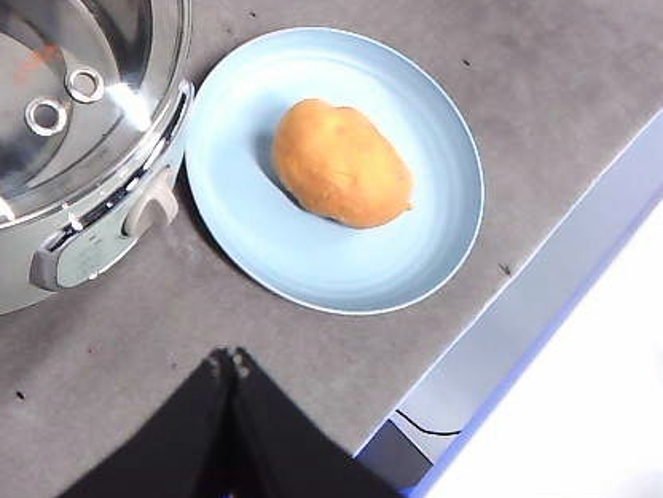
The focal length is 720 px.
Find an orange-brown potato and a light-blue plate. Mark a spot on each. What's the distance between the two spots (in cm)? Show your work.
Orange-brown potato: at (341, 169), depth: about 43.4 cm
Light-blue plate: at (329, 265), depth: about 45.4 cm
Offset across the image: about 5.9 cm
Depth offset = 45.4 - 43.4 = 2.0 cm
Distance = sqrt(offset across the image^2 + depth offset^2) = sqrt(5.9^2 + 2.0^2) = 6.2 cm
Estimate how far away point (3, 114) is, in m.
0.382
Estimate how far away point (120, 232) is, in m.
0.349
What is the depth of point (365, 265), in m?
0.459
